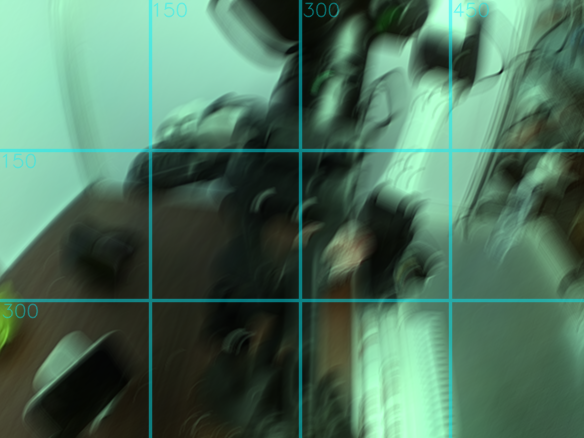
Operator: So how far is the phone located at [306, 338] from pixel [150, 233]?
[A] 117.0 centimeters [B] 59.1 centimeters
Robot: B
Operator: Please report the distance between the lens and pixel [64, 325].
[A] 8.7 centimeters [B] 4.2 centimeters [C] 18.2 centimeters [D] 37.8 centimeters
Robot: D
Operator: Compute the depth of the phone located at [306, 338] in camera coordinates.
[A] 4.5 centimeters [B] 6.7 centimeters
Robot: B
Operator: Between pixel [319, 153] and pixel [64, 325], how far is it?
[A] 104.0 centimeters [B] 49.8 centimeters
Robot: B
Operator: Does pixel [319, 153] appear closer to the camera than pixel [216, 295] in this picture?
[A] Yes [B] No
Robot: A
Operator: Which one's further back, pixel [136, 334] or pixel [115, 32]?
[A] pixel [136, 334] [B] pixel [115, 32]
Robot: B
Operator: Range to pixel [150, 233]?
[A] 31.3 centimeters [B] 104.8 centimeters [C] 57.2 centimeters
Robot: C
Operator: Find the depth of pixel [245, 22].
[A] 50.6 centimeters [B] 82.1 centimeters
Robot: A
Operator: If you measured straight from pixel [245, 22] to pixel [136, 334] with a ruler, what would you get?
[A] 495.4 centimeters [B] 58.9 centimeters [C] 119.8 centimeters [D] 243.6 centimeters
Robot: B
